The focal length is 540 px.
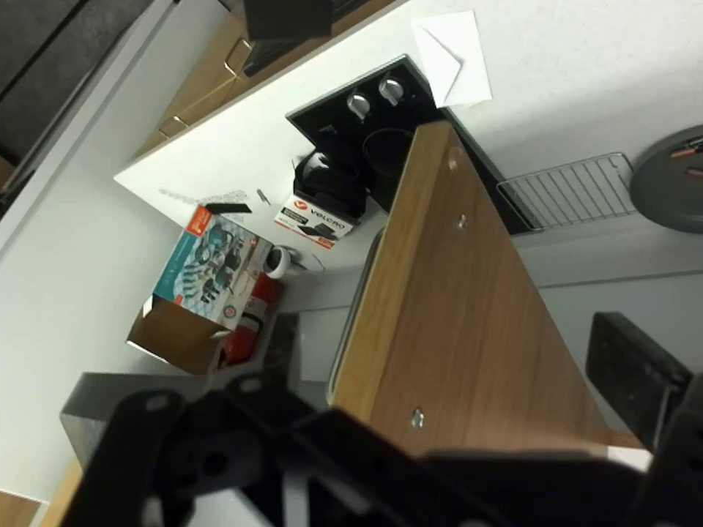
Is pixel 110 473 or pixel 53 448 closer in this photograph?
pixel 110 473

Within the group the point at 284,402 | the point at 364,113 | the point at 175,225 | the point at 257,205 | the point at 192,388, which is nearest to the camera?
the point at 284,402

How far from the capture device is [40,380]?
125.0 centimetres

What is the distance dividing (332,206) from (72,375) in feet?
2.523

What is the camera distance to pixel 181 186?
4.541 feet

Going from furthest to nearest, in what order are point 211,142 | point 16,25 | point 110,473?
point 16,25
point 211,142
point 110,473

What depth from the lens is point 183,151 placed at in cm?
124.5

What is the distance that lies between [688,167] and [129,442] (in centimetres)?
98.2

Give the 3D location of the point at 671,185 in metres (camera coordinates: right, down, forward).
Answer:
(0.534, -0.131, 0.914)

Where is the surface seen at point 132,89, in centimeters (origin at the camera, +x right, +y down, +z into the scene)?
(-64.1, -50.8, 155.3)

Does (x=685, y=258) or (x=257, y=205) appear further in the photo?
(x=257, y=205)

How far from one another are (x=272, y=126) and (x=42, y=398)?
840 millimetres

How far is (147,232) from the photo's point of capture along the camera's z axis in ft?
4.918

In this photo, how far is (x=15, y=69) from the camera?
2.984 m

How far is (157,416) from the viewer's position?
0.337 feet

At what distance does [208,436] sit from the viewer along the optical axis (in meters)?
0.111

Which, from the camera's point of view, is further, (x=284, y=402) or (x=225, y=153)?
(x=225, y=153)

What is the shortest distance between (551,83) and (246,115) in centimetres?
57.0

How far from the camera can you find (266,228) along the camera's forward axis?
1.443 m

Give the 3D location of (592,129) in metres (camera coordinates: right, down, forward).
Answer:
(0.389, -0.217, 0.879)

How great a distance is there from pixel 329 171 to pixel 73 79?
2477mm

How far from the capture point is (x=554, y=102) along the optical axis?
2.804 ft

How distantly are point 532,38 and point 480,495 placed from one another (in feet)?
2.645
